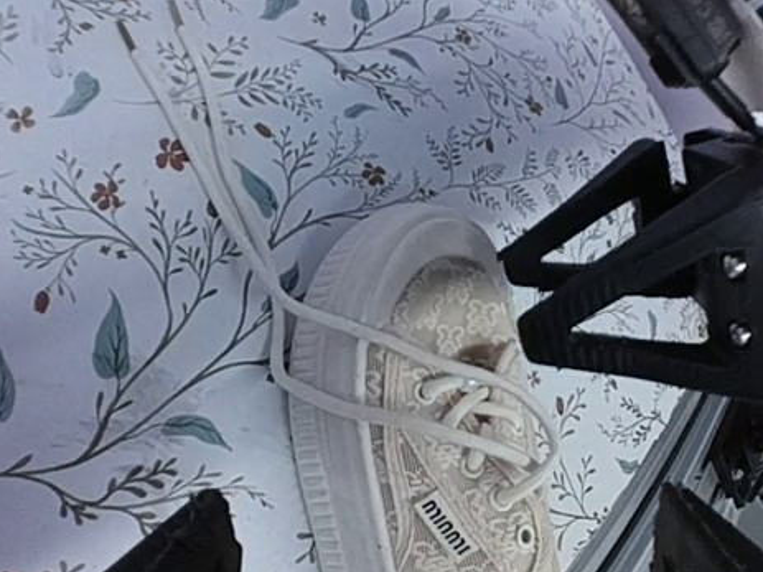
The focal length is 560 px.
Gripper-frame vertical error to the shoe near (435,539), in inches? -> 2.9 inches down
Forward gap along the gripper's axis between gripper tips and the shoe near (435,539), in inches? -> 1.8 inches
